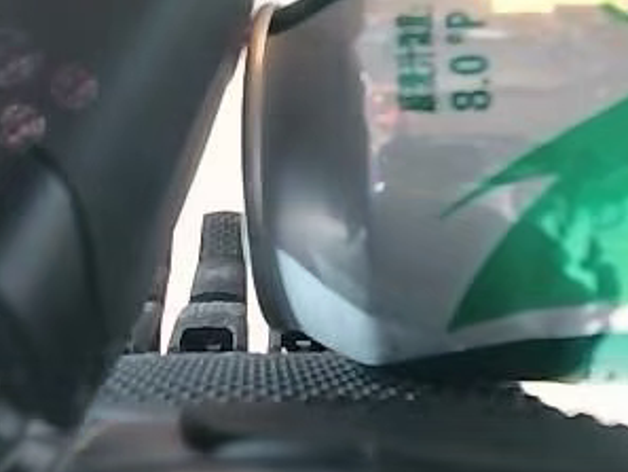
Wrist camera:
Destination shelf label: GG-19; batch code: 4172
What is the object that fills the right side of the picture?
A drink can
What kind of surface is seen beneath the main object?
A dark, textured surface
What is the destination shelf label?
GG-19
From the camera's point of view, is the surface at x=449, y=30 more than 120 mm away? (Y/N)
N
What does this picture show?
A close-up of a silver and green drink can lying on its side against a dark textured surface, with dark blurry parts around it.
Tell me how far it is between the surface at x=309, y=56 and the can at x=610, y=161. (in mm)
36 mm
